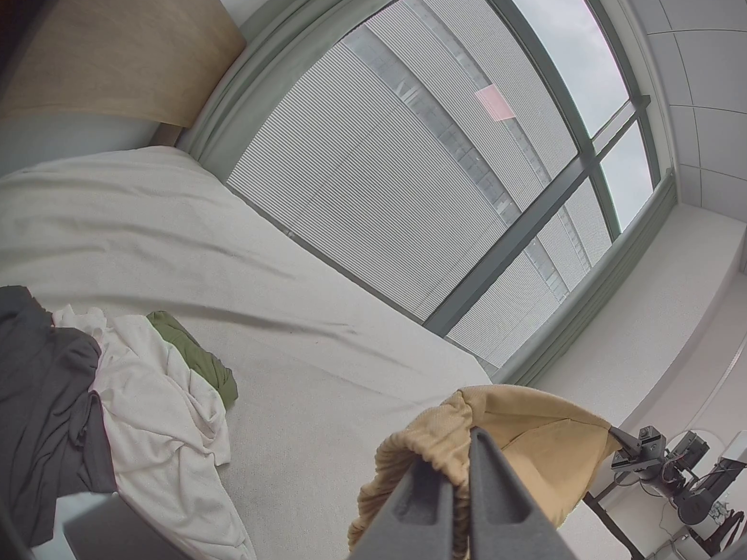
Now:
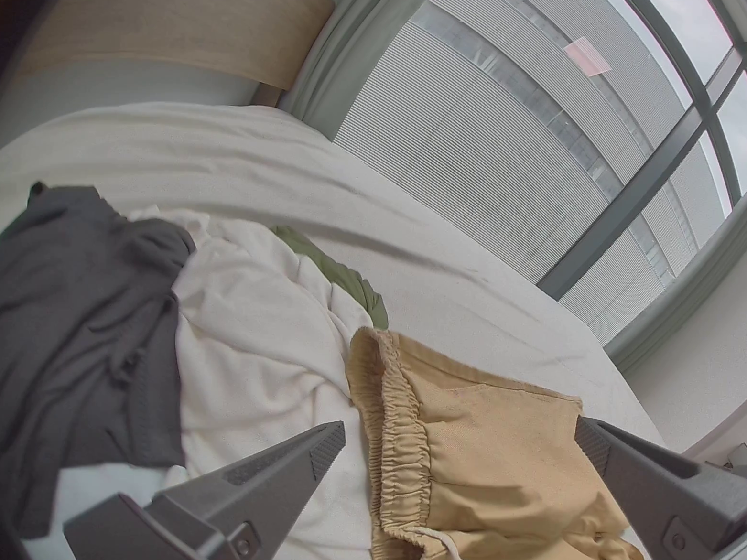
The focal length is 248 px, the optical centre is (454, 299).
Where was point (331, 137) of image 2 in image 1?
[224, 179]
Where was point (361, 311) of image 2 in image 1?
[211, 390]
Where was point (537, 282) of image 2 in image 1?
[430, 314]
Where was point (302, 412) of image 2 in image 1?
[173, 462]
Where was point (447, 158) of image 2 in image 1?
[335, 204]
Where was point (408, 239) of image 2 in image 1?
[275, 301]
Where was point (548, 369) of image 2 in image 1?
[402, 413]
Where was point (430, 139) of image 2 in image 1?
[319, 186]
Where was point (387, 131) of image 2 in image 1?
[279, 175]
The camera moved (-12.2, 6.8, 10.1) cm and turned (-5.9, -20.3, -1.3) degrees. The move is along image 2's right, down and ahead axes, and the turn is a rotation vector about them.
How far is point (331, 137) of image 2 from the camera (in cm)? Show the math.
In image 1: (224, 179)
Lens distortion: too large to triangulate
Depth ≈ 81.2 cm
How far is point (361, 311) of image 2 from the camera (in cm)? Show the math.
In image 1: (211, 390)
Lens distortion: too large to triangulate
Depth ≈ 21.5 cm
